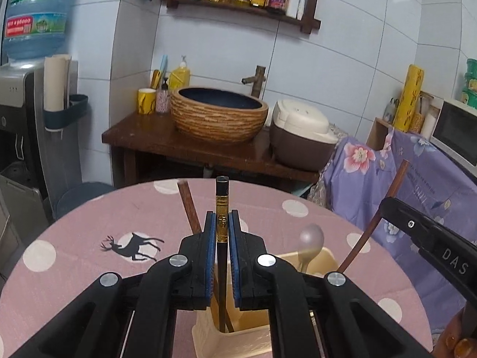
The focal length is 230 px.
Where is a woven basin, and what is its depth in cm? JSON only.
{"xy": [218, 114], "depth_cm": 71.9}
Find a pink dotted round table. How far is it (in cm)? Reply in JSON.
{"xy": [83, 229], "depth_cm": 35.3}
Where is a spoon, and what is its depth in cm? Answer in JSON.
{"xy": [312, 238], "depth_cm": 21.1}
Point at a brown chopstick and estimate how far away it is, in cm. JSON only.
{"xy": [189, 207], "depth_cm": 16.1}
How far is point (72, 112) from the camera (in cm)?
61.6
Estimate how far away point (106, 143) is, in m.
0.749
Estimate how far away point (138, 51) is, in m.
0.870
